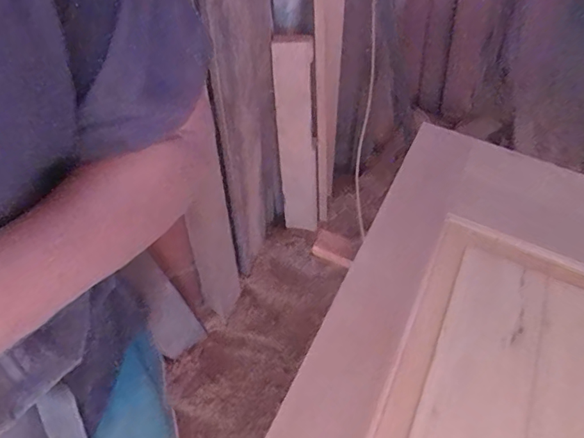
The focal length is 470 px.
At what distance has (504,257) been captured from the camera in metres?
0.652

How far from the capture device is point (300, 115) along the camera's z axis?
1278 millimetres

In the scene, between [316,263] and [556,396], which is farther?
[316,263]

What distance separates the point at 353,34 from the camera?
1.412m

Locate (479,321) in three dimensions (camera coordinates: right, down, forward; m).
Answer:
(0.248, 0.135, 0.616)

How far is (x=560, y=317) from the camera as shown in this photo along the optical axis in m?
0.598

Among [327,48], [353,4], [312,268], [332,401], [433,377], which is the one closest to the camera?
[332,401]

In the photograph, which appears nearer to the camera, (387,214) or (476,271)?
(476,271)

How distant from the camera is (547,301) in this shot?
1.994 feet

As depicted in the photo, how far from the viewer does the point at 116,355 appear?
436 millimetres

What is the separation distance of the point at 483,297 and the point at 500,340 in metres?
0.062

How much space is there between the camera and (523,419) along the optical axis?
523 mm

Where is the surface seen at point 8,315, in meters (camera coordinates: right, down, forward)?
(-0.131, 0.044, 0.216)

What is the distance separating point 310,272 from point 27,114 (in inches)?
52.66

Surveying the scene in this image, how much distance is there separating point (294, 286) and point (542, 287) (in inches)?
36.83

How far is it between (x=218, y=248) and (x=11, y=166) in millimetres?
1005

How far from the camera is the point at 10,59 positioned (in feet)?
0.627

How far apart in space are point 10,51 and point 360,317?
19.21 inches

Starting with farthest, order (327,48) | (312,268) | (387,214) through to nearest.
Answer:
(312,268), (327,48), (387,214)

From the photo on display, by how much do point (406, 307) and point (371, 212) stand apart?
877 mm

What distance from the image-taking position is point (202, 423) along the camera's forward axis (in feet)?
3.813

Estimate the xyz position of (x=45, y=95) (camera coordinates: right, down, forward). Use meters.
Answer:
(-0.113, -0.057, 0.215)

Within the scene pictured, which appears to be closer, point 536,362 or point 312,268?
point 536,362
